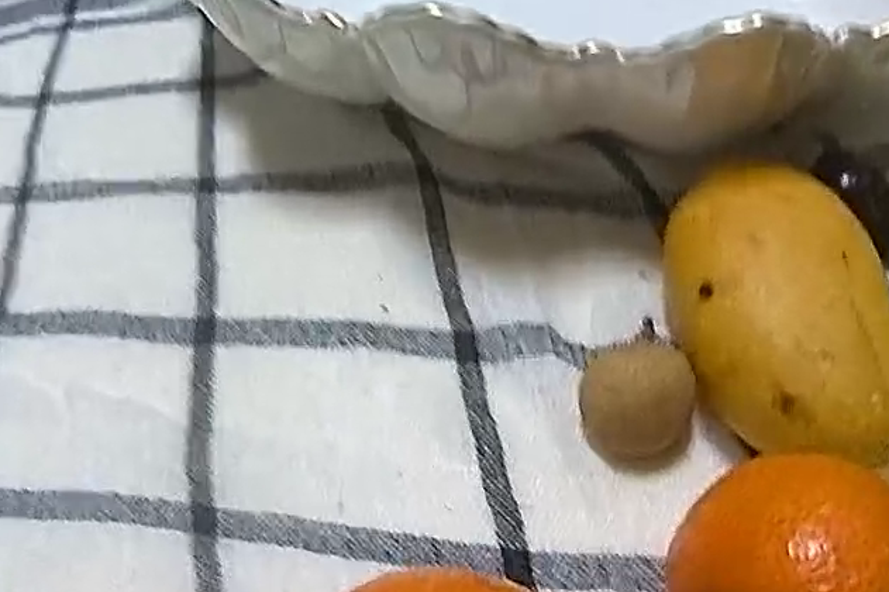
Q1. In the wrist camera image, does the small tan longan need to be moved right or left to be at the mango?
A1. Right.

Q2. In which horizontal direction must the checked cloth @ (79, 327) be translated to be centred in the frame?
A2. Right.

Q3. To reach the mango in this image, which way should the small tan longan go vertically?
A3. Up.

